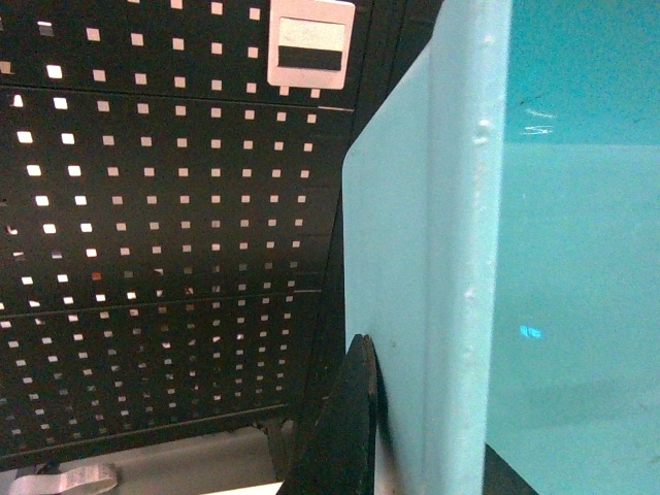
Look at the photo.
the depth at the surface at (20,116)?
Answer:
38.2 cm
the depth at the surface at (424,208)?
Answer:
6.5 cm
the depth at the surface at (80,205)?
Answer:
45.6 cm
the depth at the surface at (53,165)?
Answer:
42.0 cm
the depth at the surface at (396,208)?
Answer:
7.7 cm
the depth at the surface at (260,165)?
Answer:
49.4 cm
